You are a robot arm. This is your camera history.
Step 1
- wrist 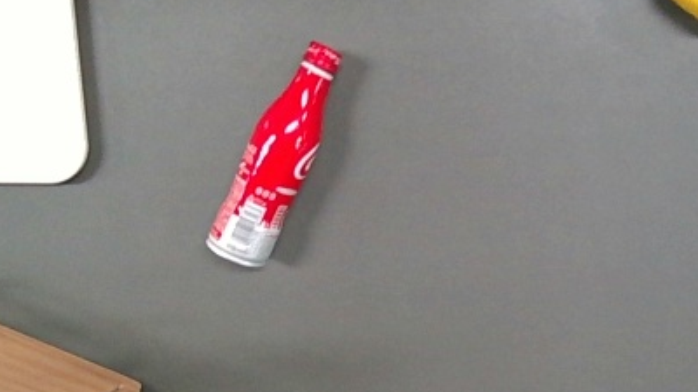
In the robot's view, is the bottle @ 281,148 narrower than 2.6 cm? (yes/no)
no

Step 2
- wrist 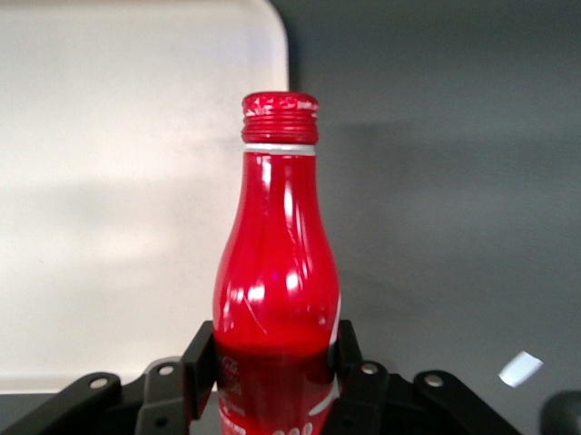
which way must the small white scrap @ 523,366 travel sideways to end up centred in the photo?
left

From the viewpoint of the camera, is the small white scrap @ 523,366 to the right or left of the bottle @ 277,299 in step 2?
right

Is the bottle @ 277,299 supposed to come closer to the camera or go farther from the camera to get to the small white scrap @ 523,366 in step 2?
farther

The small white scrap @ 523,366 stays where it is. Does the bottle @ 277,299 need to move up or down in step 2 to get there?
down

